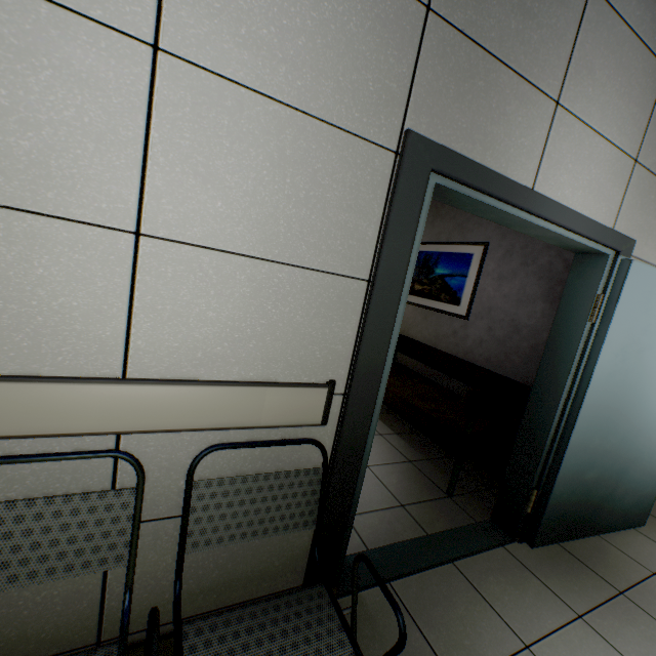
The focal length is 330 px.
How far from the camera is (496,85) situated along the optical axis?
1.37 meters

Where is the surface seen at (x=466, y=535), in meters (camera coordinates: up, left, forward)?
(-1.45, -0.97, 2.30)

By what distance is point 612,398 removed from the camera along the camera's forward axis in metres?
2.22

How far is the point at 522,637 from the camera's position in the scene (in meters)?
1.69

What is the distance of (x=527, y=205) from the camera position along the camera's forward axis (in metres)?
1.58

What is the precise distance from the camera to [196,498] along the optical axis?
113 centimetres

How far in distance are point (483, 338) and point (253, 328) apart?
10.4 ft

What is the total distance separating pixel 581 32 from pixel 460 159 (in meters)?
0.91

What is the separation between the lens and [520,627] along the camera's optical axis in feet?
5.70

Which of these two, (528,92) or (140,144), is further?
(528,92)

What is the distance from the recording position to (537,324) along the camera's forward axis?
3.13 m

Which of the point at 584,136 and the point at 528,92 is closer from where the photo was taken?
the point at 528,92

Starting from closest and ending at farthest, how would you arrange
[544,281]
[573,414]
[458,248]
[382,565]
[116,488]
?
[116,488]
[382,565]
[573,414]
[544,281]
[458,248]

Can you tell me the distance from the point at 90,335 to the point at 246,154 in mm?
720

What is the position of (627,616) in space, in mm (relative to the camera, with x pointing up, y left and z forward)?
(-1706, -1773, 1939)

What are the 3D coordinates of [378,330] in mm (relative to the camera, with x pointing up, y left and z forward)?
(-11, -212, 1373)

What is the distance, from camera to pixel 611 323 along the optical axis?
203 centimetres

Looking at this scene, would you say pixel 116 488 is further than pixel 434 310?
No

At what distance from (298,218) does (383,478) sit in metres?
2.44

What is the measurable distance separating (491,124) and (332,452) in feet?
5.18

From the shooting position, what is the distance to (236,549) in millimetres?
1359

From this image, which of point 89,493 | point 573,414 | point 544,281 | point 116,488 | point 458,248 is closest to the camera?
point 89,493

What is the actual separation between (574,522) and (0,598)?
10.6 ft
